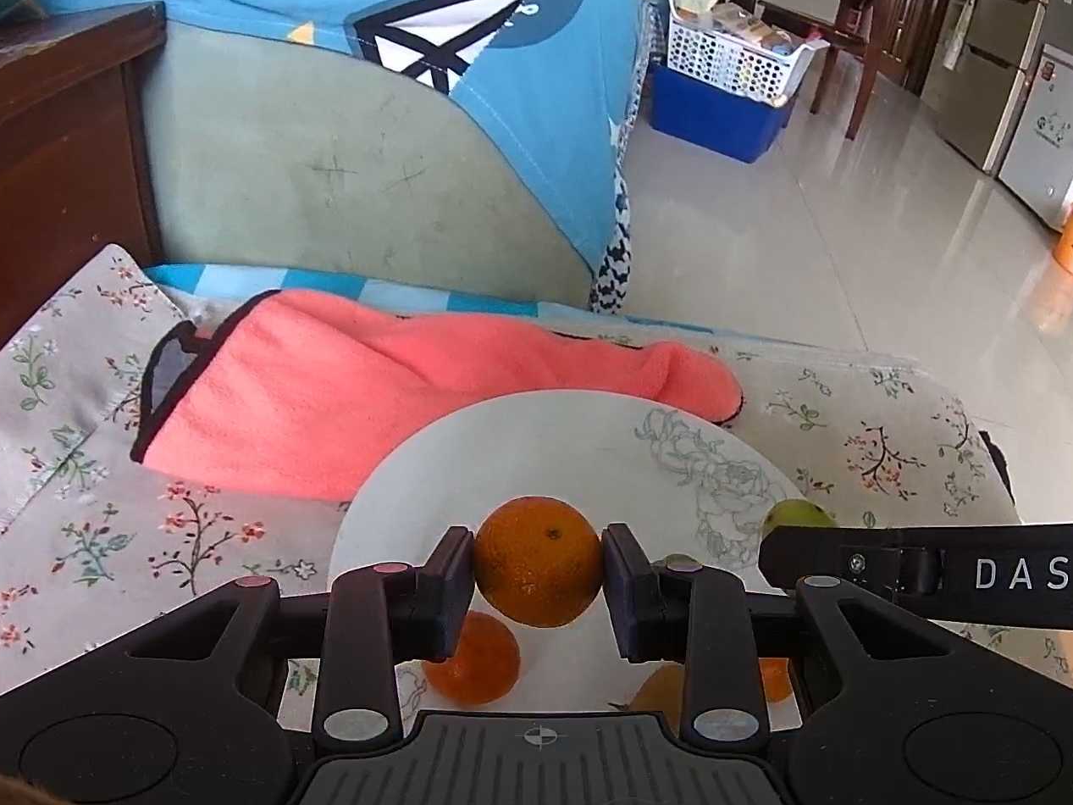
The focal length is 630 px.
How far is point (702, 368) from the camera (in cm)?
31.9
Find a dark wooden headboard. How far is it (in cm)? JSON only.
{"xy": [22, 160], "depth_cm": 23.3}
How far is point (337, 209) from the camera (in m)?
0.377
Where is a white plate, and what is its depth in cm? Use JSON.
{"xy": [690, 489], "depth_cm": 27.5}
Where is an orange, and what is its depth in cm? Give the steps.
Pixel: (539, 557)
Opposite edges: (538, 496), (538, 626)
Size in pixels = 626 - 496 = 130 px
Physical size ~ 2.9 cm
Depth = focal length * physical size / size in pixels = 630 * 2.9 / 130 = 14.1 cm
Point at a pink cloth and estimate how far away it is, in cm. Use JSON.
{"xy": [313, 385], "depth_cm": 26.9}
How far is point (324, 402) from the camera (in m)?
0.265
